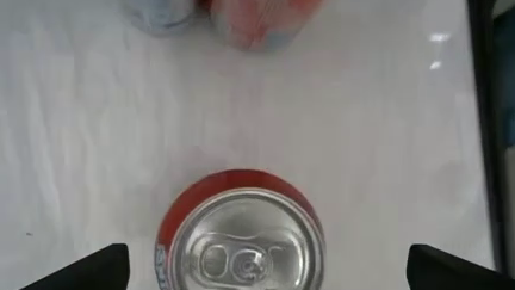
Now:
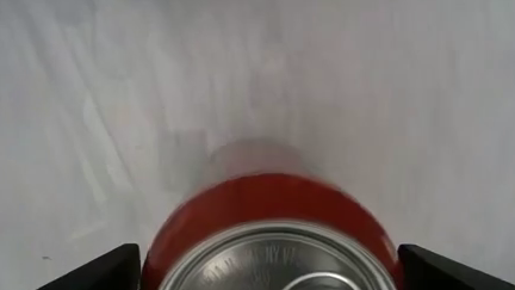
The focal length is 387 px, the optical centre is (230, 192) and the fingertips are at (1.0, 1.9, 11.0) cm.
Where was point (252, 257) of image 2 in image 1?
[240, 211]
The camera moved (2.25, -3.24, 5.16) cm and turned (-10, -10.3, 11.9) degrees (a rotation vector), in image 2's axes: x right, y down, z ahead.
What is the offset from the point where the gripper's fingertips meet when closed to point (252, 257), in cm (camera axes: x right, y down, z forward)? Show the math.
In image 1: (240, 211)
Lens distortion: small
Corrected for the turn = (240, 211) rotated by (10, 10.3, -11.9) degrees = (307, 133)
Disparity in y = 133 - 257 = -124 px
Pixels from centre = 133 - 192 = -59 px
Depth = (focal length * move down - pixels from centre * move ahead) / disparity = (387 * (-3.24) - (-59) * 5.16) / (-124) = (-1253.88 - (-304.44)) / (-124) = -949.44 / (-124) = 7.7 cm
Right of the camera = (x - centre x) * depth / focal length = (252 - 230) * 7.7 / 387 = 0.4 cm
Down from the camera = (y - centre y) * depth / focal length = (257 - 192) * 7.7 / 387 = 1.3 cm
From the fingertips = (right, down, depth) - fingertips = (0.4, 1.3, 7.7) - (1.0, 1.9, 11.0) = (-0.6, -0.6, -3.3) cm
Between the fingers? maybe
